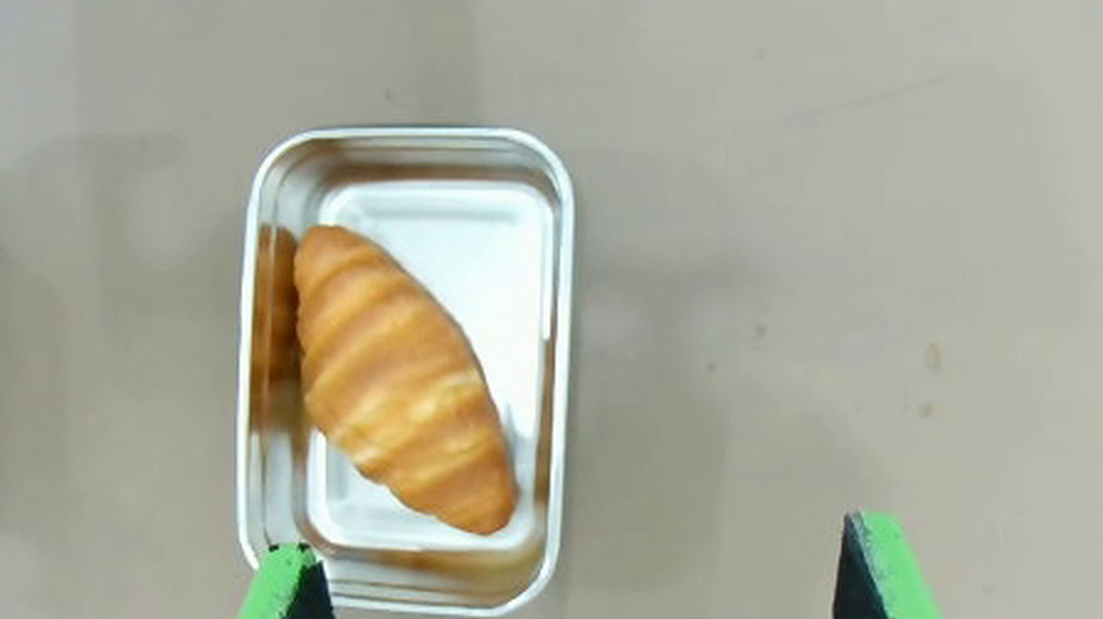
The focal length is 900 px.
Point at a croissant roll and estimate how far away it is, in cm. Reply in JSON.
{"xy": [396, 385], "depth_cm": 34.7}
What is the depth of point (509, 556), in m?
0.38
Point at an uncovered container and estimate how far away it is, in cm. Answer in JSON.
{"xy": [465, 203], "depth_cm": 38.5}
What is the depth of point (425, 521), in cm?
38.7
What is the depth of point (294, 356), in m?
0.37
